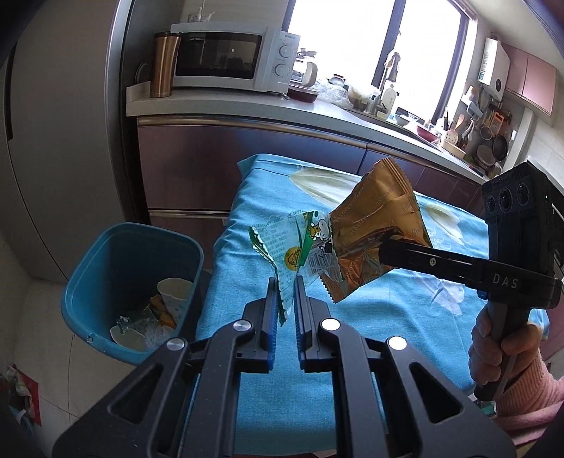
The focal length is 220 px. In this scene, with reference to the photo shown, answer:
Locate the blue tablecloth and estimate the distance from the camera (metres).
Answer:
(268, 381), 0.139 metres

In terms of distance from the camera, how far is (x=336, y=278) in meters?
0.166

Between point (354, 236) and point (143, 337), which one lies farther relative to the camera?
point (143, 337)

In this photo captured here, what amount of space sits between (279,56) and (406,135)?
91.9 cm

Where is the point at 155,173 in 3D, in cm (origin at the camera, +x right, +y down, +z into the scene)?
(-39.2, -16.7, 56.3)

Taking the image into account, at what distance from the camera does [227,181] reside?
645 mm

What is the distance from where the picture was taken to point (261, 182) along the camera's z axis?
1.121 feet

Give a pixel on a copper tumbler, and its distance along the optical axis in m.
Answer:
[164,63], 0.390 m

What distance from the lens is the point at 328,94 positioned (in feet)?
2.986

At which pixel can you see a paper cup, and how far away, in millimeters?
(175, 294), 329 millimeters

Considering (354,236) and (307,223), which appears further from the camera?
(354,236)

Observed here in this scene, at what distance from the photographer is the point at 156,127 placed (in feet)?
1.546

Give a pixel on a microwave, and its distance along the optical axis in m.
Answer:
(229, 56), 0.527 m

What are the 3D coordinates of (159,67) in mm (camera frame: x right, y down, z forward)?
(-335, -432, 389)

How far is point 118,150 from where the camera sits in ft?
1.428

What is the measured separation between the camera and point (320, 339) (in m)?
0.075

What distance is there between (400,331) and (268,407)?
157 mm

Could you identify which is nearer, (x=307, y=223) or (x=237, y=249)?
(x=307, y=223)

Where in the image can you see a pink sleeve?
[530,399]

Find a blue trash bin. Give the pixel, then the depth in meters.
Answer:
(106,254), 0.260 meters

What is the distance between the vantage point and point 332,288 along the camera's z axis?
170 millimetres

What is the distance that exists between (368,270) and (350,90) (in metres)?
1.136

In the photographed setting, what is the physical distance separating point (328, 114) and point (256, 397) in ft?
2.257
